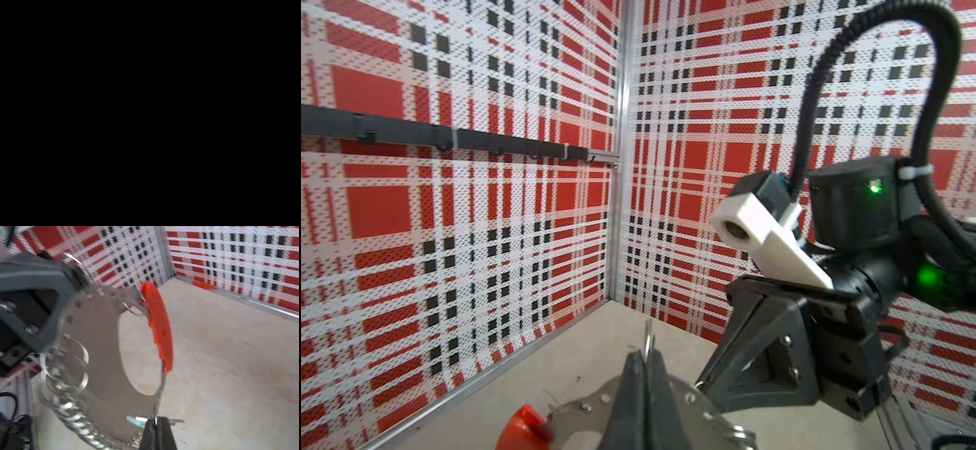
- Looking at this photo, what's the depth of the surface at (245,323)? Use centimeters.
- 50.6 centimetres.
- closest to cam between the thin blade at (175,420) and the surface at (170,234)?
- The thin blade at (175,420).
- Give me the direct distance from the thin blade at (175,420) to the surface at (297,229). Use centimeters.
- 50.3 centimetres.
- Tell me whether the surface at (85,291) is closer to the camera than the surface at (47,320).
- Yep.
